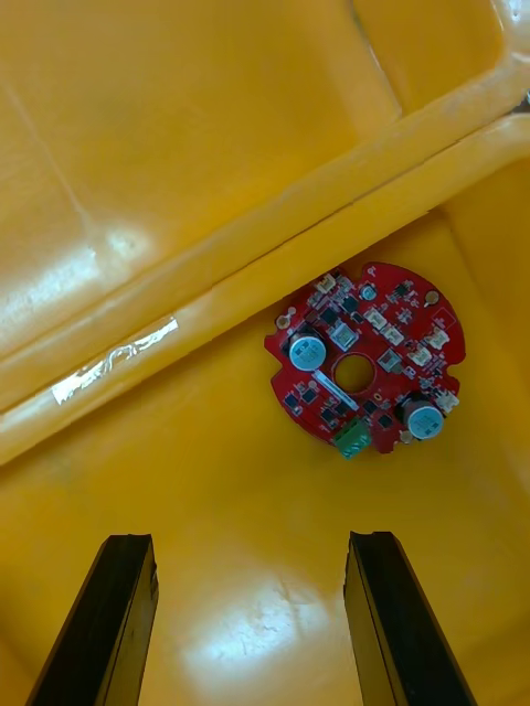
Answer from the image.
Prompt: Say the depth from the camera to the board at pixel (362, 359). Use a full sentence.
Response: The camera's distance to the board at pixel (362, 359) comes out to 21.0 cm.

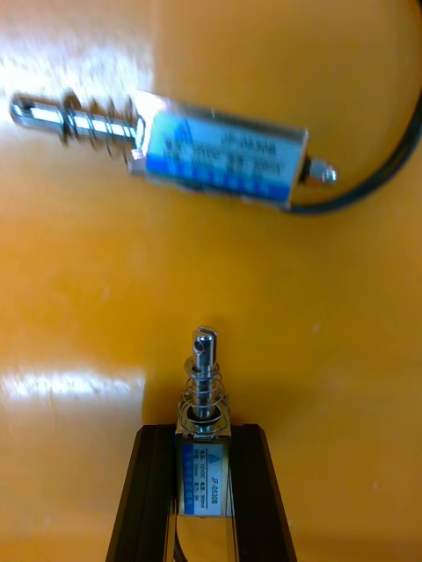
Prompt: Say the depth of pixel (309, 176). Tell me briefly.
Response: The camera's distance to pixel (309, 176) comes out to 6.7 cm.

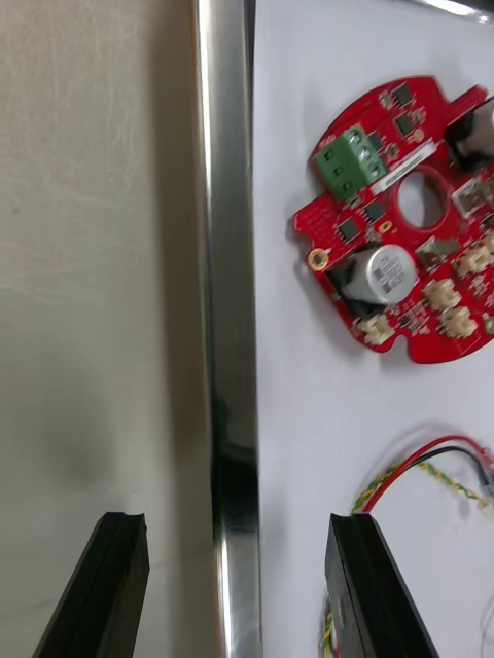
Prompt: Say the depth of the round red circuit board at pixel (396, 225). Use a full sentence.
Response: The camera's distance to the round red circuit board at pixel (396, 225) comes out to 13.2 cm.

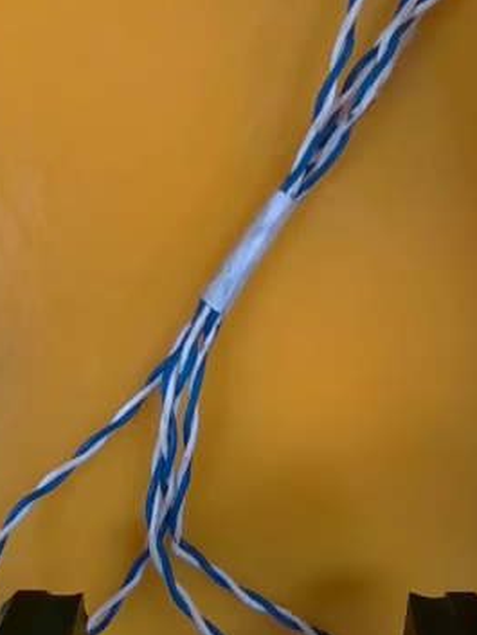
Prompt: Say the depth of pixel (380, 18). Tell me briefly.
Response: The camera's distance to pixel (380, 18) comes out to 10.3 cm.

